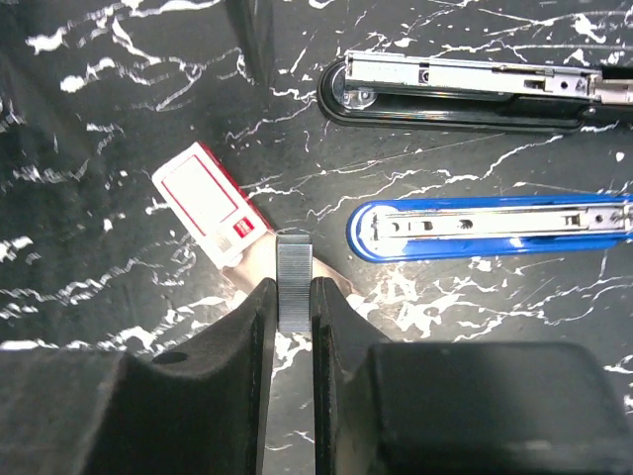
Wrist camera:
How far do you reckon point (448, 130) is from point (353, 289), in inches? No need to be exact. I get 4 inches.
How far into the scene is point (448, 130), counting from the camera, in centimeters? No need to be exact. Point (448, 130) sits about 24 centimeters away.
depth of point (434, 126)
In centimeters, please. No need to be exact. I'd estimate 24 centimeters.
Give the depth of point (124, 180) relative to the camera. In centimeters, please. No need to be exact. About 25 centimeters.
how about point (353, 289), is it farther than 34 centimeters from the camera No.
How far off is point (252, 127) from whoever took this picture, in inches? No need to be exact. 10 inches or so.
